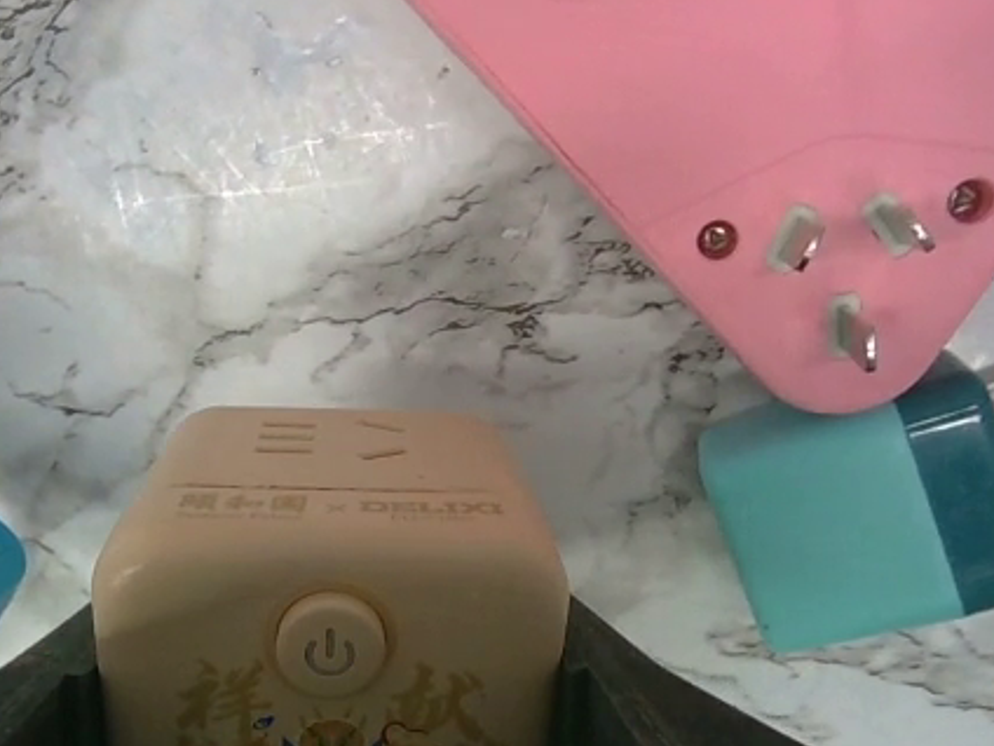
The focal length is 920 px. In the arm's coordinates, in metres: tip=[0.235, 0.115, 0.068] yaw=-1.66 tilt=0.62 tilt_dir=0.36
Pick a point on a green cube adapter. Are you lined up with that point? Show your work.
Green cube adapter: at (880, 521)
Going straight down, the gripper lands at: (341, 614)
Offset right in the image ≈ 0.083 m
Offset up in the image ≈ 0.013 m
Image right, in the arm's axes = (cos(yaw), sin(yaw)) = (cos(-1.66), sin(-1.66)) = (-0.089, -0.996)
Image up, in the arm's axes = (-sin(yaw), cos(yaw)) = (0.996, -0.089)
Move = offset right * image right + offset up * image up = 0.083 * (-0.089, -0.996) + 0.013 * (0.996, -0.089) = (0.006, -0.084) m
Target = tip + move = (0.235, 0.115) + (0.006, -0.084) = (0.241, 0.031) m
Distance to move = sqrt(0.006^2 + (-0.084)^2) = 0.084 m
Lined up (within 0.02 m)? 0.084 >= 0.02, so no
